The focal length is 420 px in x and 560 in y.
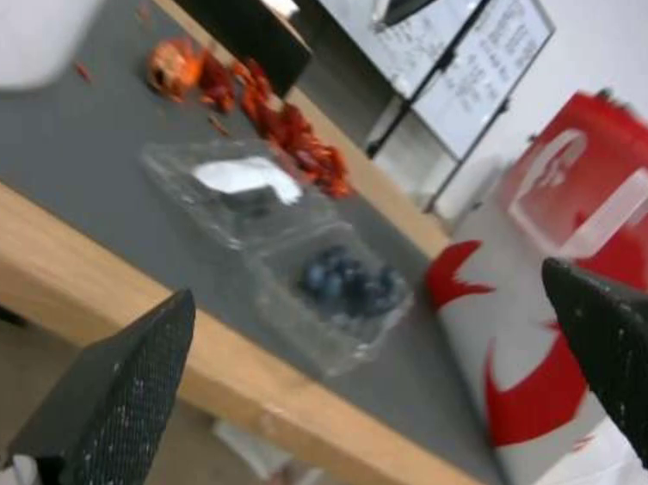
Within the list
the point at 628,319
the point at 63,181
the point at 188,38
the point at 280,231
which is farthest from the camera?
the point at 188,38

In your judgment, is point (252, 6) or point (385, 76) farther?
point (385, 76)

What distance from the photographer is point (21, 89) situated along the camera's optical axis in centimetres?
26.1

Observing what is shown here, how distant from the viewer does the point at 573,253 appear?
15.63 inches

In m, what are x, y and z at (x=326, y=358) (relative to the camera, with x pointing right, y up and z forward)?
(0.002, -0.066, 0.316)

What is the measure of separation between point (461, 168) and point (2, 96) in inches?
124.59

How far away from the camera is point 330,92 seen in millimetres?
2872

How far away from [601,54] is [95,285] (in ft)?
11.254

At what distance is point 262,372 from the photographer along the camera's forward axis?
269mm

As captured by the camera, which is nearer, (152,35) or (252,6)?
(152,35)

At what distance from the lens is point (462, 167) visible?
10.258 feet

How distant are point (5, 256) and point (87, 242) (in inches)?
1.67

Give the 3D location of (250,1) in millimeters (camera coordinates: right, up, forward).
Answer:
(-107, 266, 619)

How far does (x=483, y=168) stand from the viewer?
3.144 metres

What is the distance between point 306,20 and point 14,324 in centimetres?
218.0

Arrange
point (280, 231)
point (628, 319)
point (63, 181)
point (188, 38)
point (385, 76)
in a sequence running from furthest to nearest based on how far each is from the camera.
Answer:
1. point (385, 76)
2. point (188, 38)
3. point (280, 231)
4. point (63, 181)
5. point (628, 319)

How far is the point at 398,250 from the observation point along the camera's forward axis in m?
0.639

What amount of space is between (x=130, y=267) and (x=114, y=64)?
191 millimetres

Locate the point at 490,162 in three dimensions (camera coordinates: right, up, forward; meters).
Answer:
(1.258, 0.453, 3.120)

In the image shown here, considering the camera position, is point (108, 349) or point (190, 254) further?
point (190, 254)

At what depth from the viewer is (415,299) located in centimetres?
56.3

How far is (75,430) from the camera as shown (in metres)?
0.070

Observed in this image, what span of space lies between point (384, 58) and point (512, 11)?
83.9 centimetres
